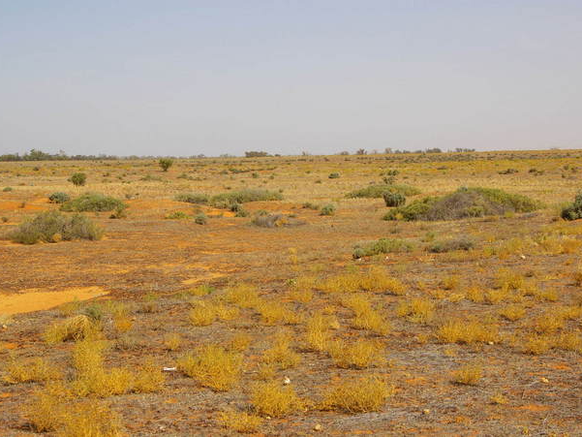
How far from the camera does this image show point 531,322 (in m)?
9.12

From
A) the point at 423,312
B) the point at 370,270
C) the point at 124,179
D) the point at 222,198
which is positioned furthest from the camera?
the point at 124,179

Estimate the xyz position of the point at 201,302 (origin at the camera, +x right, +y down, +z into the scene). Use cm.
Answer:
(-177, 168, 1090)

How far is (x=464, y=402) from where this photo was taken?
20.4 feet

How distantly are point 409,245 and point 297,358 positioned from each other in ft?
34.6

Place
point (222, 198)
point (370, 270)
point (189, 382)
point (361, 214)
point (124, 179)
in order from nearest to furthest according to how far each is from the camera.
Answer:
1. point (189, 382)
2. point (370, 270)
3. point (361, 214)
4. point (222, 198)
5. point (124, 179)

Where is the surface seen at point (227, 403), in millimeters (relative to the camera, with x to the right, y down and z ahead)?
(-751, 2176, 6443)

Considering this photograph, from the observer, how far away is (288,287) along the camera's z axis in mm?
12862

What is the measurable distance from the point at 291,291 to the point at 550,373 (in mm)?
6271

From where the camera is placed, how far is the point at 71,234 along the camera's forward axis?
21869 mm

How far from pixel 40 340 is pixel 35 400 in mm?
3074

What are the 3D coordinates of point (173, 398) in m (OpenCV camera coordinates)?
(-1.42, 2.19, 6.67)

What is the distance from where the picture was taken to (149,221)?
28.0 meters

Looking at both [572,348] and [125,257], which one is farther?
[125,257]

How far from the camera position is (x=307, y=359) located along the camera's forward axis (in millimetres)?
7927

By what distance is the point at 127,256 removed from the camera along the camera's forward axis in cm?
1860

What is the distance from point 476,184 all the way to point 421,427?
46039 millimetres

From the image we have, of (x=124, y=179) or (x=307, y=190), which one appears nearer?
(x=307, y=190)

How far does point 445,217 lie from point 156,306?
18094mm

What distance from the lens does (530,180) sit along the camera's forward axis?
168ft

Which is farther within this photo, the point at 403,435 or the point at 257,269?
the point at 257,269

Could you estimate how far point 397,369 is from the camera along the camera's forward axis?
24.3 ft

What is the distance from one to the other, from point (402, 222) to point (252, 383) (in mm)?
20599
